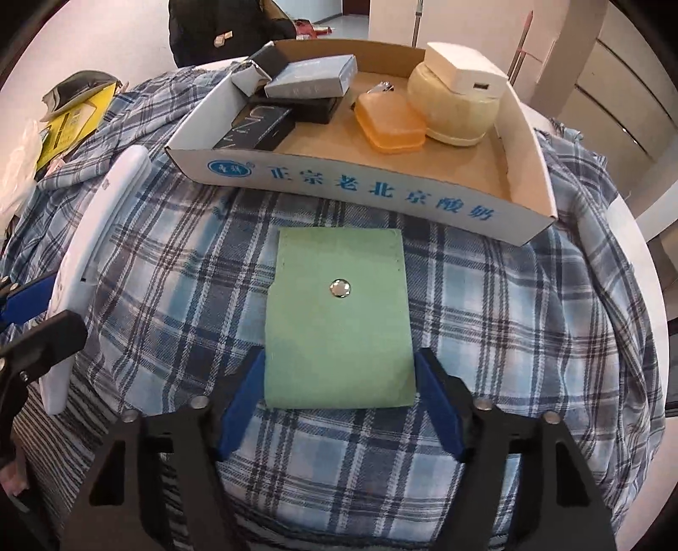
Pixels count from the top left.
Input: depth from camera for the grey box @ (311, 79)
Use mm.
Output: 146 mm
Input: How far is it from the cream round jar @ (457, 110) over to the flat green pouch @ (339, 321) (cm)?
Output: 16.0 cm
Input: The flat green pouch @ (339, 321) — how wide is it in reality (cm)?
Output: 7.1 cm
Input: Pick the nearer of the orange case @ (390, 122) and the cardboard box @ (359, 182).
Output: the cardboard box
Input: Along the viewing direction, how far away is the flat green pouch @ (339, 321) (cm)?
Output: 12.6 cm
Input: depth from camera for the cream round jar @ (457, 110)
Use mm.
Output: 135 mm
